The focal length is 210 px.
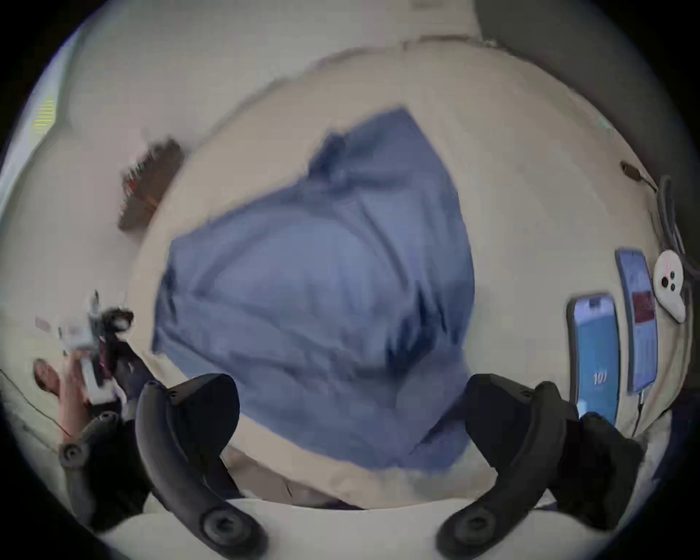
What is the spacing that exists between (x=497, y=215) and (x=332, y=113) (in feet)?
1.379

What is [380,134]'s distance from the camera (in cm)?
27.8

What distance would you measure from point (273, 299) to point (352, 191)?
178 millimetres

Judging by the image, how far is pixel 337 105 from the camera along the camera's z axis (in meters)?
0.386

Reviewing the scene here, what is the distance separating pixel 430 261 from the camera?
195 mm

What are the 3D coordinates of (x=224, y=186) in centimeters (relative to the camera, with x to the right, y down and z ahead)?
(-34.1, -25.5, 45.8)

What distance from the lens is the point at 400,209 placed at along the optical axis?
8.77 inches

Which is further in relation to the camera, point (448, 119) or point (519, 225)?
point (448, 119)

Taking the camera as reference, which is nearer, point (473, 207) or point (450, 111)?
point (473, 207)

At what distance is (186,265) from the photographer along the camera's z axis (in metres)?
0.393

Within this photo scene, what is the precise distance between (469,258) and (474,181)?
0.340 ft

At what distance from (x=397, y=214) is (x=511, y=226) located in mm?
129

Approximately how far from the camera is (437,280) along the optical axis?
187mm

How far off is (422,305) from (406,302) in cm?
1.6

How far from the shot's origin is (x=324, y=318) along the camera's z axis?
8.96 inches

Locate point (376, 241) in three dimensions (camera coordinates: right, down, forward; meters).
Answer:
(0.029, -0.043, 0.223)

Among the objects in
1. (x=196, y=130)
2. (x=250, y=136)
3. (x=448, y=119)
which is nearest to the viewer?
(x=448, y=119)

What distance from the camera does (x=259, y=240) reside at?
0.305 metres

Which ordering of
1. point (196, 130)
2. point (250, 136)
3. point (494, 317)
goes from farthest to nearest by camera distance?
1. point (196, 130)
2. point (250, 136)
3. point (494, 317)

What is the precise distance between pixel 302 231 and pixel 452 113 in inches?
12.72

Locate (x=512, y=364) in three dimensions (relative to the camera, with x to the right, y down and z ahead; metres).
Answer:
(0.142, 0.073, 0.135)

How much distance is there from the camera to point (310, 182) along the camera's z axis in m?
0.301
